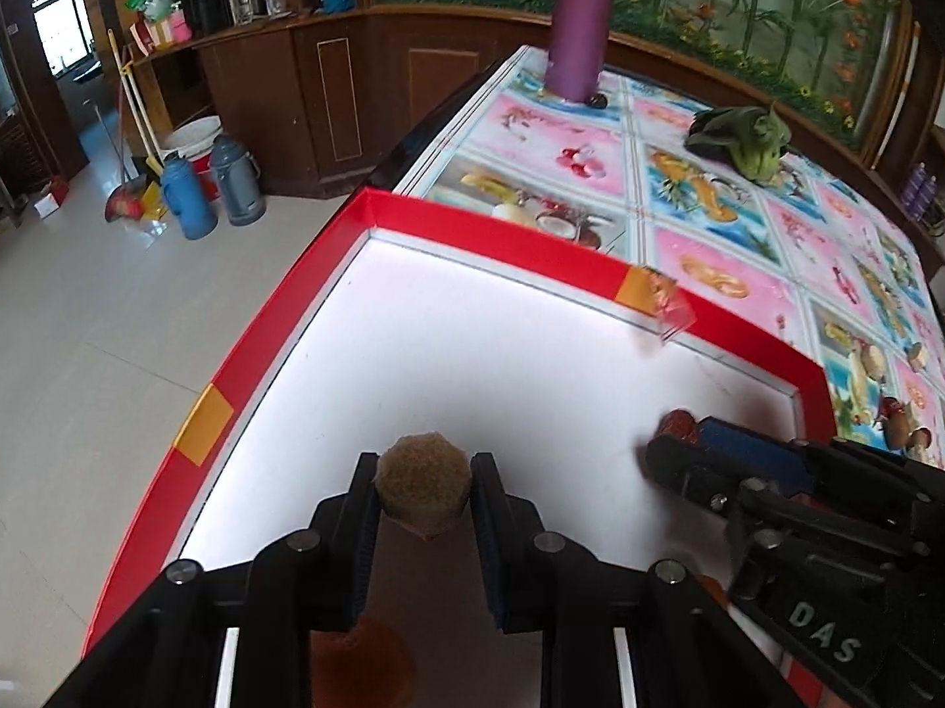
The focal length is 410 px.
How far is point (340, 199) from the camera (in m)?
1.41
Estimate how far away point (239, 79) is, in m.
1.02
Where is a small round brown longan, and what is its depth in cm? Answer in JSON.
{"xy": [421, 476], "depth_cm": 10.2}
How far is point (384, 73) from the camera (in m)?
1.06
